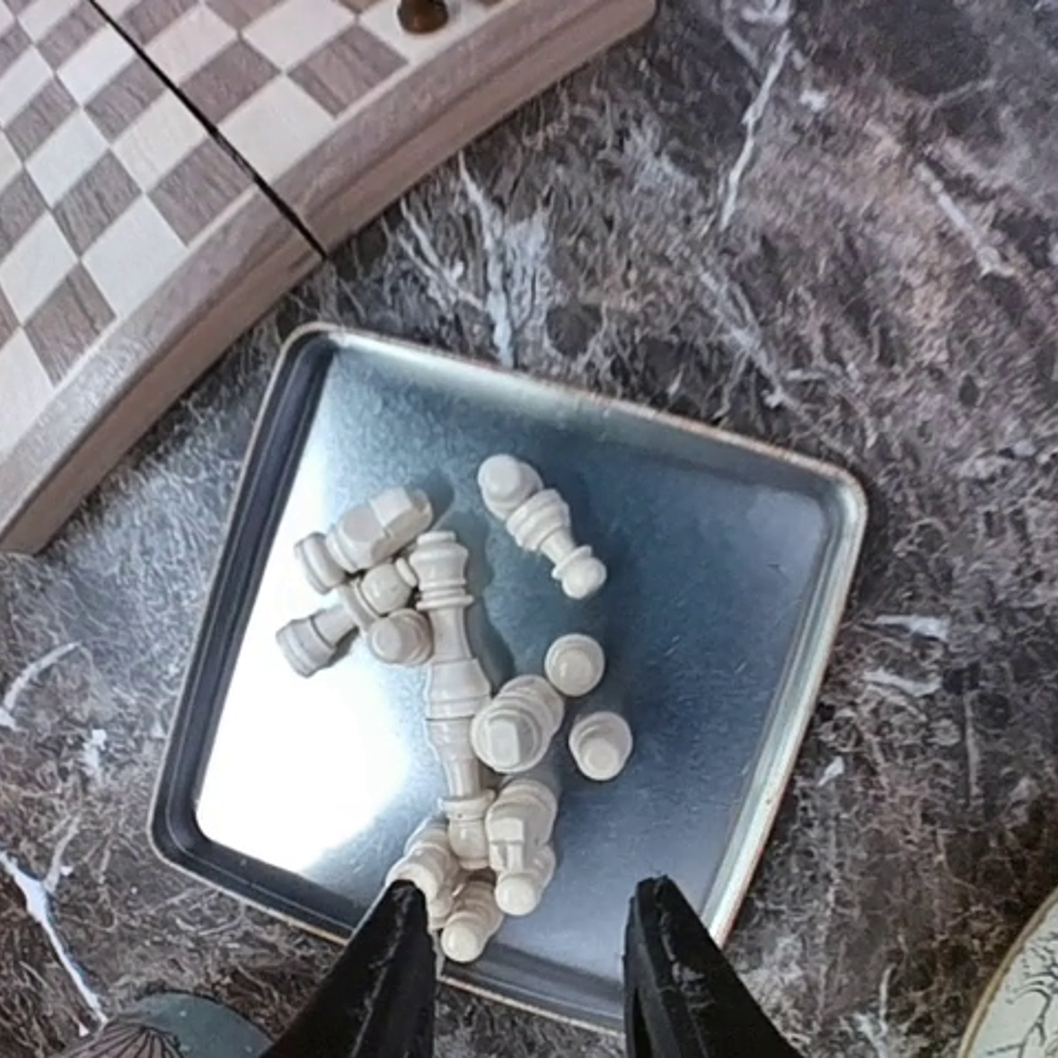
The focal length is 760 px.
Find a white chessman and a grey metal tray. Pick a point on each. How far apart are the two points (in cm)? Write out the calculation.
White chessman: pixel (378, 527), depth ≈ 19.7 cm
Grey metal tray: pixel (298, 783), depth ≈ 20.6 cm
Difference across the image ≈ 7.9 cm
Depth difference = 20.6 − 19.7 = 0.9 cm
Straight-line distance = √(difference across the image² + depth difference²) = √(7.9² + 0.9²) = 8.0 cm
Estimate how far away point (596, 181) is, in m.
0.214
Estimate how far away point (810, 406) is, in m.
0.202
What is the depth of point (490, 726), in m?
0.179
